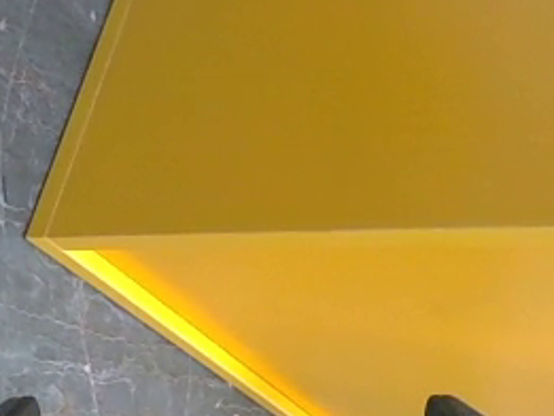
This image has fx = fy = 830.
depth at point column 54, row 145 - 37.1 cm.
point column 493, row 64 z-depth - 28.4 cm.
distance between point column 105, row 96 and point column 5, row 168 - 5.7 cm.
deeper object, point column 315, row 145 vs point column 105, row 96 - Point column 105, row 96.
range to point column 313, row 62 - 32.4 cm.
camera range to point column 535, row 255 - 27.9 cm.
